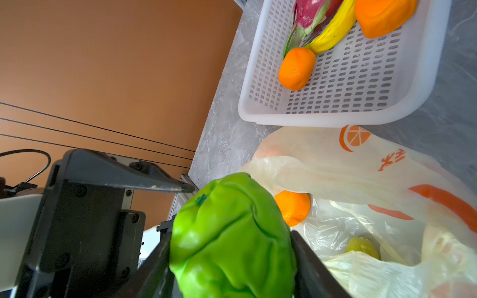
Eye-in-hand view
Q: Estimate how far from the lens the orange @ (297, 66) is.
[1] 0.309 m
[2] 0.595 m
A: 1
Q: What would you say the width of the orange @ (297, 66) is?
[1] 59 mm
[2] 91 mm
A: 1
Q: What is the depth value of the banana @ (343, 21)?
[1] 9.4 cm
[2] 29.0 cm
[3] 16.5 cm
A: 2
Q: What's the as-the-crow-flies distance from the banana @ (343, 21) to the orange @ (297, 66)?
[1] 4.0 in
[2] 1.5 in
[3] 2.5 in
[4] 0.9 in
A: 1
